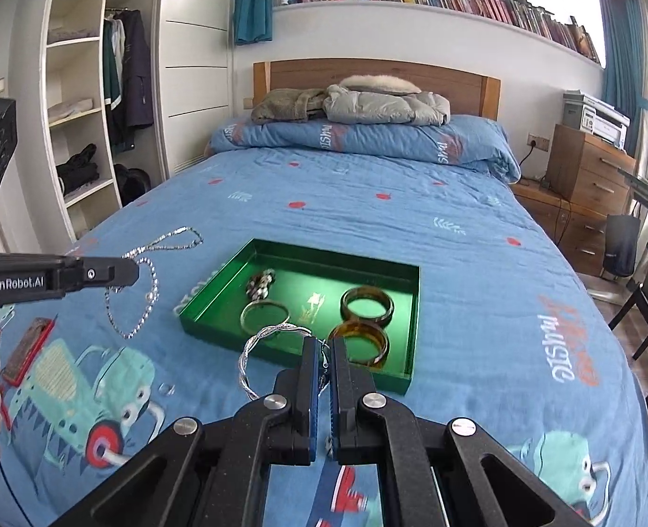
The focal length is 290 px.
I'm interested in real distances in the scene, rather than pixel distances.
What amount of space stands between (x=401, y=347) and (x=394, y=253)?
0.781ft

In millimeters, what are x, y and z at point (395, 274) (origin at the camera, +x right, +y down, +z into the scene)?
(117, 18, 464)

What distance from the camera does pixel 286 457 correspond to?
64mm

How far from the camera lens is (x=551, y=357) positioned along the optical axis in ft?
1.019

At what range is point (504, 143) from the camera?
3.698 ft

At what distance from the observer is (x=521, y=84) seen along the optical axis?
121.9cm

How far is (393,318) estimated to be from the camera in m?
0.396

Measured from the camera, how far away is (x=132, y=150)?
1.360 metres

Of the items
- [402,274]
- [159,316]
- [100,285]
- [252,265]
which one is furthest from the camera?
[252,265]

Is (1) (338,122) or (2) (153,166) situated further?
(2) (153,166)

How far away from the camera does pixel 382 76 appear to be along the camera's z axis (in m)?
1.244

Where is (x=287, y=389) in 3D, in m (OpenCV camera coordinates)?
(-0.012, 0.041, 0.086)

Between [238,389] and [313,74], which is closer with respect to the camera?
[238,389]

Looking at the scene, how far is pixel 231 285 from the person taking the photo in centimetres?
44.9

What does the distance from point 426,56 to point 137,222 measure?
1.731 meters

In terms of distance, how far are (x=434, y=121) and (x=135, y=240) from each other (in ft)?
4.237

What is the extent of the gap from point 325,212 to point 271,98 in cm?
98.8
